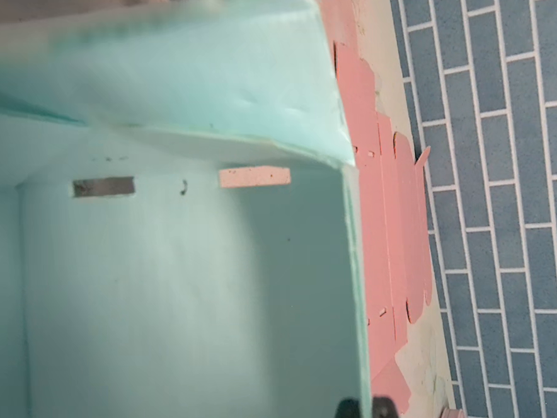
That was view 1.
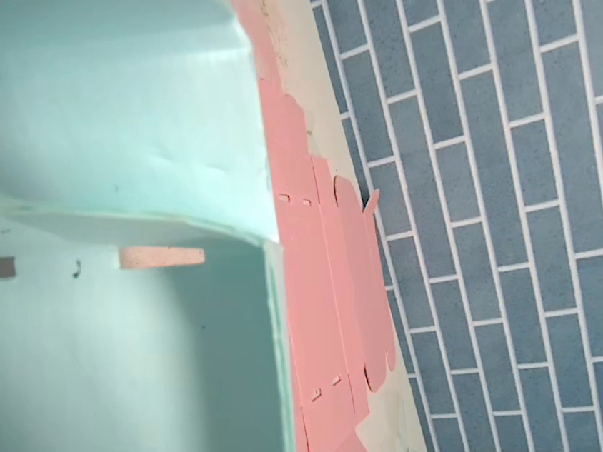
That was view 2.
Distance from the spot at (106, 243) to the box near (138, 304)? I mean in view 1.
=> Approx. 0.7 in.
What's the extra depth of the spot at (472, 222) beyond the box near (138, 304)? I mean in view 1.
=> Approx. 18.0 in.
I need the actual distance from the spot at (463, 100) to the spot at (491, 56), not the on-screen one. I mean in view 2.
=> Approx. 2.0 in.
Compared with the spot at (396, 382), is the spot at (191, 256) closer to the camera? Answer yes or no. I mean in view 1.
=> Yes.
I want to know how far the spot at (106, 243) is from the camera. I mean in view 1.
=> Approx. 5.2 in.
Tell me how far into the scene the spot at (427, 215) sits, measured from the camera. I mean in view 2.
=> Approx. 23.9 in.
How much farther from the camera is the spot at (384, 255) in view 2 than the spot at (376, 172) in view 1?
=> 8.4 in.
